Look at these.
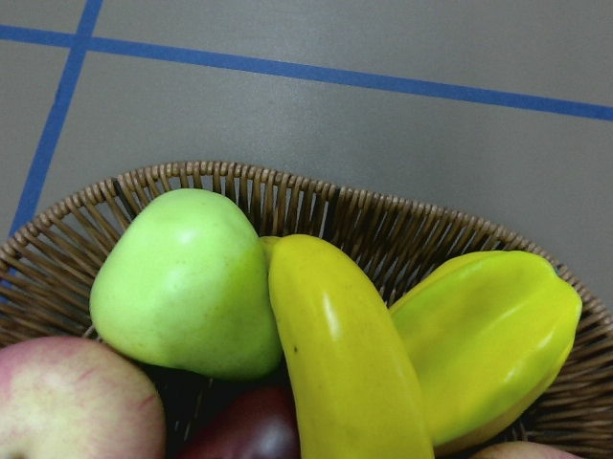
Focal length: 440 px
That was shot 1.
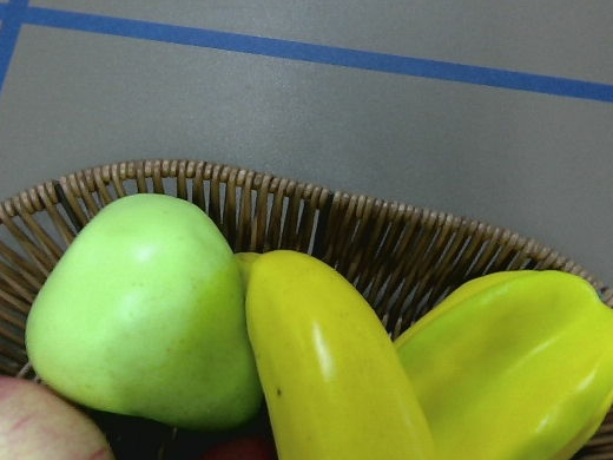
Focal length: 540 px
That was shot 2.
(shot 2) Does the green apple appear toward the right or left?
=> left
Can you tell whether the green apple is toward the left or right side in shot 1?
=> left
